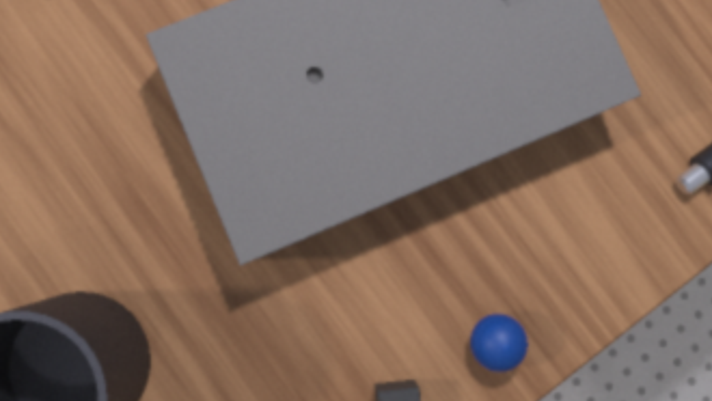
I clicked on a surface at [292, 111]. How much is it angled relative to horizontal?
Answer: 0 deg
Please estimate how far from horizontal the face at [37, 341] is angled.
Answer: 0 deg
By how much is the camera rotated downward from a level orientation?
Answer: 86 deg
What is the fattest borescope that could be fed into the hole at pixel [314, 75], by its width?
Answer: 0.8 cm
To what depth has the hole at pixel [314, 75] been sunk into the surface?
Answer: 0.6 cm
